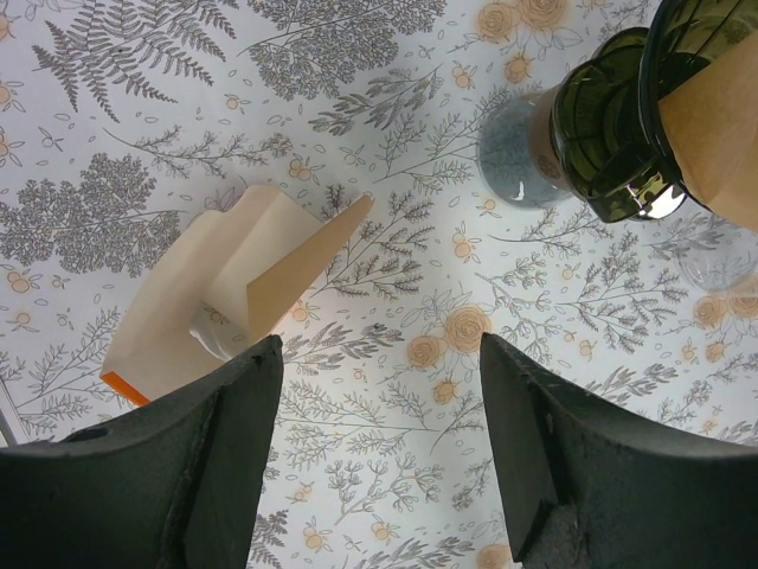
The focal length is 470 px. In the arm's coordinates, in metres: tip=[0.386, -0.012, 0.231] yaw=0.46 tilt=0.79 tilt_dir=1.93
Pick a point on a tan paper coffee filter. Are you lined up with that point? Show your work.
Tan paper coffee filter: pixel (243, 245)
Going straight down, the gripper lands at: (355, 287)
Gap right in the picture ≈ -0.084 m
Gap up in the picture ≈ 0.033 m
Picture right, in the arm's axes = (cos(yaw), sin(yaw)) = (cos(0.46), sin(0.46)) = (0.896, 0.444)
Picture up, in the arm's axes = (-sin(yaw), cos(yaw)) = (-0.444, 0.896)
Move = gap right × picture right + gap up × picture up = -0.084 × (0.896, 0.444) + 0.033 × (-0.444, 0.896) = (-0.090, -0.008) m
Goal = tip + move = (0.386, -0.012) + (-0.090, -0.008) = (0.296, -0.020) m
Distance to move = √((-0.090)² + (-0.008)²) = 0.090 m
Lined up (within 0.02 m)? 0.090 ≥ 0.02, so no
